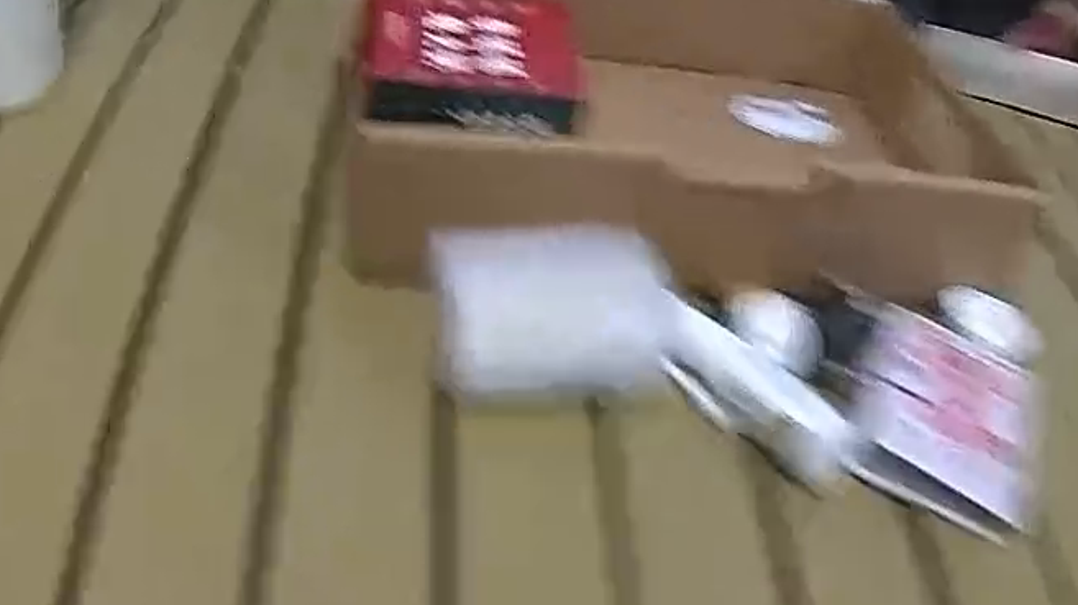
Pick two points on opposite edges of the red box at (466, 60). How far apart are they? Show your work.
Real span ~ 10.5 cm
Edge pixels: (363, 53), (580, 69)
Span in pixels = sqrt((580 - 363)**2 + (69 - 53)**2) = 218 px
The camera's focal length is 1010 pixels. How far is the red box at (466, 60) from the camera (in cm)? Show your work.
Distance = focal length * real span / span in pixels = 1010 * 10.5 / 218 = 48.6 cm
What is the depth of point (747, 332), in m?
0.385
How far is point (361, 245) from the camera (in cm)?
38.0
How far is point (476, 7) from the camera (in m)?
0.506
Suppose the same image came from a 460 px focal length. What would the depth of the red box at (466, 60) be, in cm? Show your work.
Distance = focal length * real span / span in pixels = 460 * 10.5 / 218 = 22.2 cm
